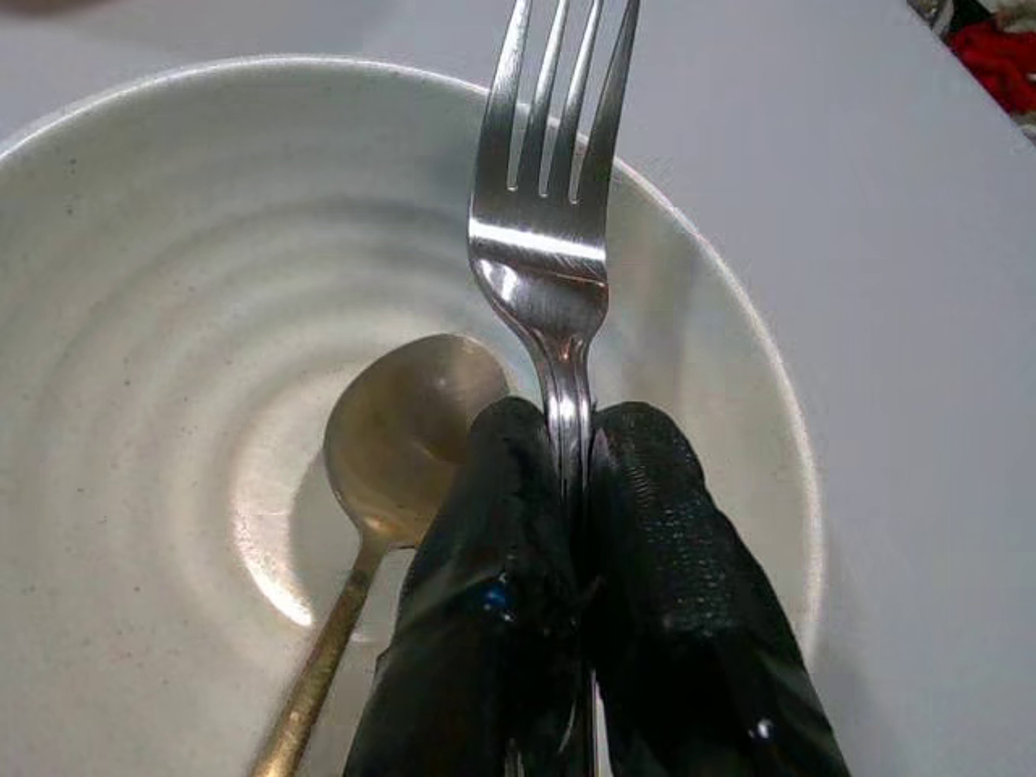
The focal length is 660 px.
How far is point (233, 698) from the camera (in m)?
0.128
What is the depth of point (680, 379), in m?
0.151
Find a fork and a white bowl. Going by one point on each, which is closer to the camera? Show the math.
Fork: pixel (538, 251), depth ≈ 12.2 cm
White bowl: pixel (229, 233), depth ≈ 14.4 cm
Depths: 12.2 < 14.4
Answer: fork
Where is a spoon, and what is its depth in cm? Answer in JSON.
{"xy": [400, 420], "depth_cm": 14.3}
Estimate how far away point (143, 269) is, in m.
0.136
